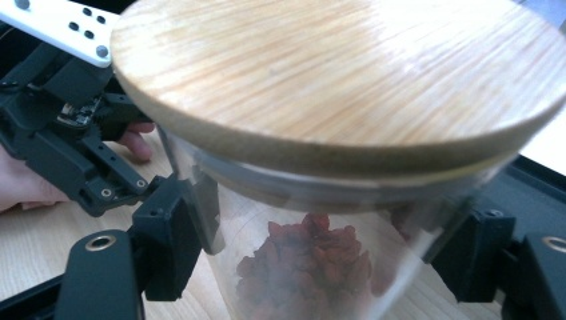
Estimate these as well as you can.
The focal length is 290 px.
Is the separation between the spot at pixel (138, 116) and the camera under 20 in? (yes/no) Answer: yes
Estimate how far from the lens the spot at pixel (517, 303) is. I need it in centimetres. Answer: Looks like 6.3 cm.
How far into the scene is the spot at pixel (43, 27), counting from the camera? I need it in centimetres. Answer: It's 13.7 cm away.
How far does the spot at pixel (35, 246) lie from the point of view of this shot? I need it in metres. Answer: The depth is 0.207 m.
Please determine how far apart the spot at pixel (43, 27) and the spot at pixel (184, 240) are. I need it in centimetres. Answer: Straight line: 13.6 cm.
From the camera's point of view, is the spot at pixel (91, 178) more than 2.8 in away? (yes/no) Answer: yes
